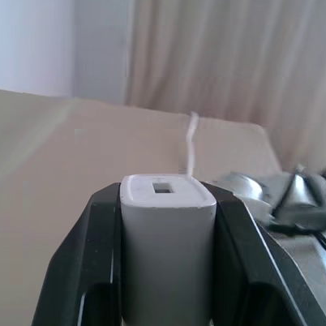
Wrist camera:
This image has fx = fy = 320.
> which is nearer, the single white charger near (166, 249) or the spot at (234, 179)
The single white charger near (166, 249).
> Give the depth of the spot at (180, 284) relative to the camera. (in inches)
Approximately 2.8 inches.
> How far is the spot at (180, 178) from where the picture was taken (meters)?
Approximately 0.091 meters.
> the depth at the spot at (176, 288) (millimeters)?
Approximately 72 millimeters.
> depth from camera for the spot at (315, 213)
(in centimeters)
Approximately 31.3 centimeters.
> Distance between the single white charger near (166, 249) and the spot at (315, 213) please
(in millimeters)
Approximately 282 millimeters.
